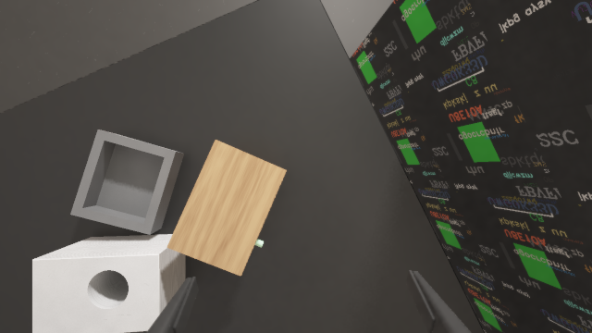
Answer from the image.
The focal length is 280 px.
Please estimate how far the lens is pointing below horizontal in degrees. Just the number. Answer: 84
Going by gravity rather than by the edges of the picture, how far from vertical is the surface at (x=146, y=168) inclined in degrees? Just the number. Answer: 90
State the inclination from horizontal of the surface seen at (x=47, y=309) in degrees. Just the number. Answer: 0
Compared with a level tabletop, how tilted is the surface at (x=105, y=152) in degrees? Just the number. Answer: 89
